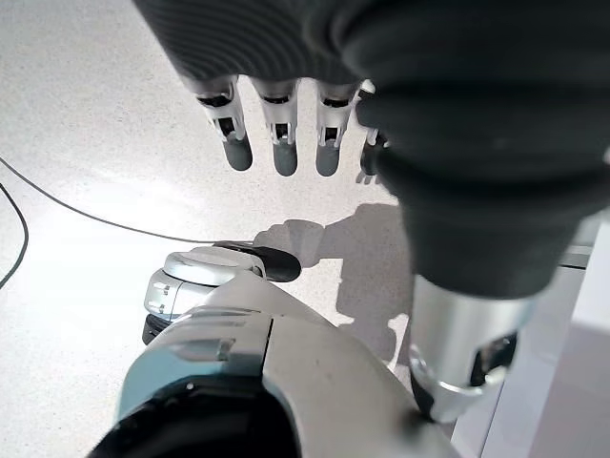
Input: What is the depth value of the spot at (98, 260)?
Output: ~23.2 inches
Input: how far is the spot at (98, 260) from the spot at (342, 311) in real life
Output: ~21.0 inches
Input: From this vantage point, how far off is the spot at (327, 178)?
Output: ~26.4 inches
